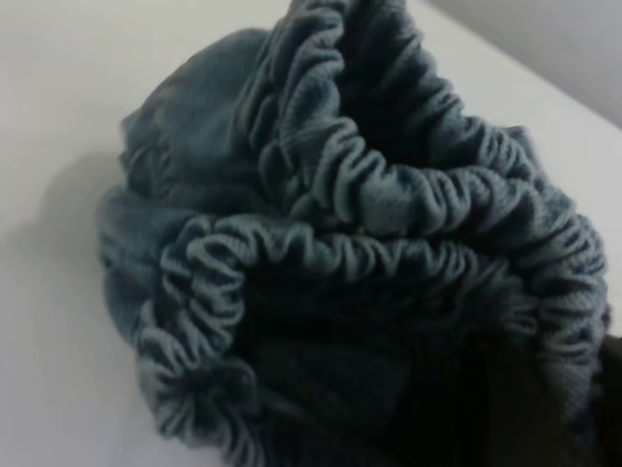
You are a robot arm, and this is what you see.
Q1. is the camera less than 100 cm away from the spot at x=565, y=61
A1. yep

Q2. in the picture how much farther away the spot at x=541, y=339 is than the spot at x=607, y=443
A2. about 2.1 cm

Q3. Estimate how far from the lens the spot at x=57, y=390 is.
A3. about 23.3 cm

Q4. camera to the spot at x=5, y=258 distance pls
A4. about 23.5 cm

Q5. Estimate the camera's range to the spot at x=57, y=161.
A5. about 25.9 cm

